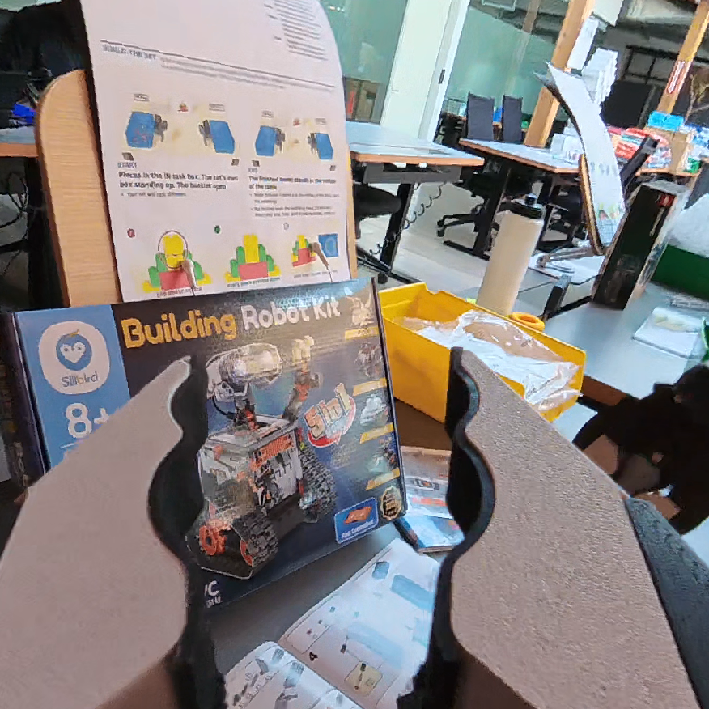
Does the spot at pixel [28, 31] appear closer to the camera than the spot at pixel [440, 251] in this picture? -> Yep
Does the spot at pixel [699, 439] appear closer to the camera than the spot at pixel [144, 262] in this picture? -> Yep
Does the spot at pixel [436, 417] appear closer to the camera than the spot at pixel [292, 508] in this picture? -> Nope
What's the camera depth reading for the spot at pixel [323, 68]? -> 656 millimetres
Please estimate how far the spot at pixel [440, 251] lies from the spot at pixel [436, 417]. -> 4205 millimetres
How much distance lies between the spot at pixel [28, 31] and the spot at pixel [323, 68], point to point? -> 2179 millimetres
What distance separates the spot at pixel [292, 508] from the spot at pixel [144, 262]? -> 223 millimetres
